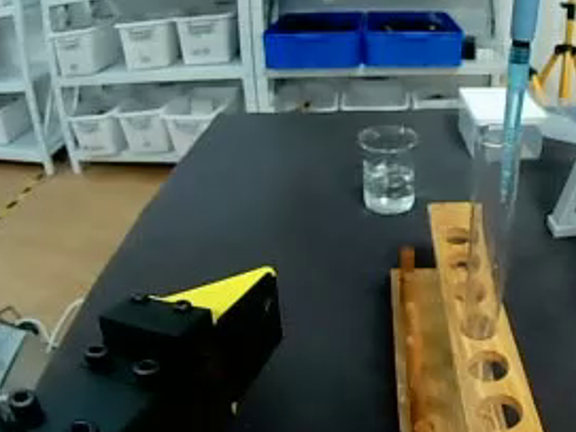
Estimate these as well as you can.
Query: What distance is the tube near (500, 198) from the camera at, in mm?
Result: Maybe 183mm.
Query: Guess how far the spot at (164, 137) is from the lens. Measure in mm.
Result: About 2165mm.
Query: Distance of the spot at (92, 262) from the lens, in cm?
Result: I'd estimate 175.3cm.
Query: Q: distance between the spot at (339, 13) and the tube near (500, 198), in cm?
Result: Estimated: 220.6cm.
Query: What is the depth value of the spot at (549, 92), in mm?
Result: Estimated at 2058mm.
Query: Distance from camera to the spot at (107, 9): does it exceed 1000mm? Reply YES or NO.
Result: YES
